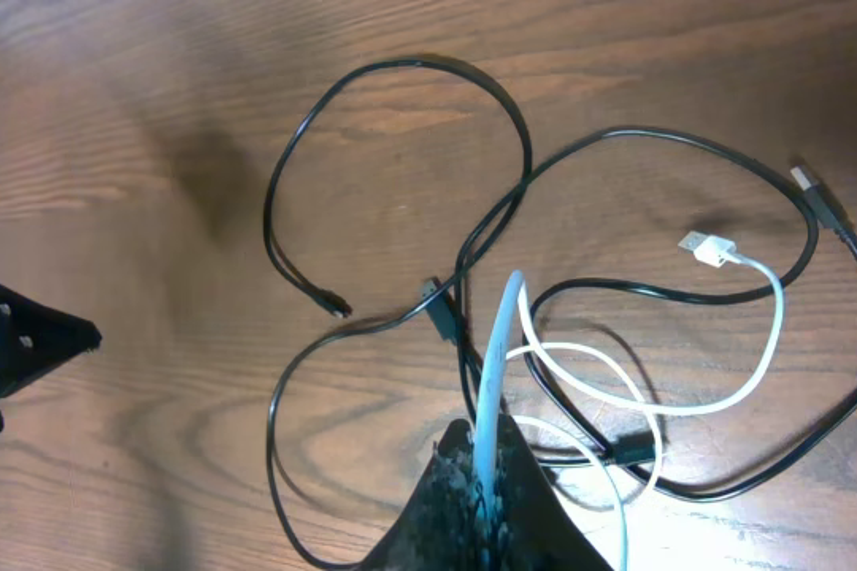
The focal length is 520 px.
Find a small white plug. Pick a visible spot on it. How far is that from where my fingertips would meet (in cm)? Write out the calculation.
Where the fingertips would meet: pixel (468, 472), depth ~ 9.5 cm
Small white plug: pixel (713, 248), depth ~ 27.1 cm
Ahead = object depth - fingertip depth = 27.1 - 9.5 = 17.6 cm
Right of the fingertips ~ 12.9 cm
Down from the fingertips ~ -5.3 cm
Distance = sqrt(ahead**2 + right**2 + down**2) = sqrt(17.6**2 + 12.9**2 + (-5.3)**2) = 22.5 cm
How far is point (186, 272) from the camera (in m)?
0.431
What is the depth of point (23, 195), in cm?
53.8
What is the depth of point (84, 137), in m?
0.500
